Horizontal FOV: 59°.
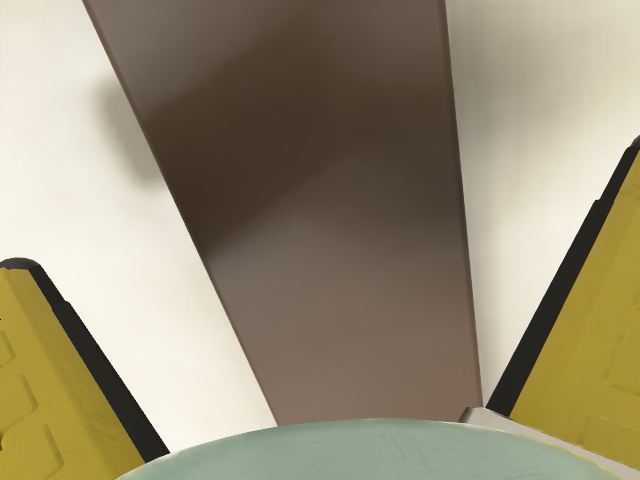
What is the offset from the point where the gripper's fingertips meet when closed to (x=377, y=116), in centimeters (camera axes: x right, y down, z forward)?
(0.9, -2.7, -1.0)

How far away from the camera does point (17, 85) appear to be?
0.134 meters

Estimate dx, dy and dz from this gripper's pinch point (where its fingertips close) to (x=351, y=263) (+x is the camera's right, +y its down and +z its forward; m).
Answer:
(0.005, 0.002, 0.011)

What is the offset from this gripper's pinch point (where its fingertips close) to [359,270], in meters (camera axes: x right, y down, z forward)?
(0.007, 0.004, 0.013)

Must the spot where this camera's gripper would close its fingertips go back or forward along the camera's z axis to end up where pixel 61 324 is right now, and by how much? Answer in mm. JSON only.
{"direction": "back", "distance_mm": 22}

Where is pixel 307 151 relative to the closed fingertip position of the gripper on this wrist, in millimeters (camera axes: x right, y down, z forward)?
(-5, -21, -6)

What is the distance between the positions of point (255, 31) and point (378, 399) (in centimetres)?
10.5

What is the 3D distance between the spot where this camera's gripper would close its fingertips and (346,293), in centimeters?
2.0

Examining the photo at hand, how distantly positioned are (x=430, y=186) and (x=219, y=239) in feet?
0.153

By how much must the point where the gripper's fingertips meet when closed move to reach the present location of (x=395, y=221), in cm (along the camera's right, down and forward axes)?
(1.4, -0.7, 0.5)

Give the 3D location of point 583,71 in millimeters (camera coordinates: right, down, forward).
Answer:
(62, -40, 135)

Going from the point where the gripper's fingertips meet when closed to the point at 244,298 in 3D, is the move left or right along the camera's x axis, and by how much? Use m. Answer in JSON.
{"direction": "left", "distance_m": 0.020}

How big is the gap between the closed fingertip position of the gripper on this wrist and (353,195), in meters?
0.014

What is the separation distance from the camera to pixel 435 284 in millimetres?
134

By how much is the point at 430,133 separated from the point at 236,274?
0.176 ft

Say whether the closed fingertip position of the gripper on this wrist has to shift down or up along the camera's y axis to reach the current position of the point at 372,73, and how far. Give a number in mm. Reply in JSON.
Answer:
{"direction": "up", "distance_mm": 34}

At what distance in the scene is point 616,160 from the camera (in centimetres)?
15.0

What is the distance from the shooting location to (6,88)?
13.4cm

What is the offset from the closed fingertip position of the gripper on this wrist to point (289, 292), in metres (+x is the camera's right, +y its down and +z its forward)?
(-0.009, 0.009, 0.016)

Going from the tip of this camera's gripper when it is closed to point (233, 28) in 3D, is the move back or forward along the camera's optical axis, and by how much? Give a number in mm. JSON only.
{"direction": "back", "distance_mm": 20}
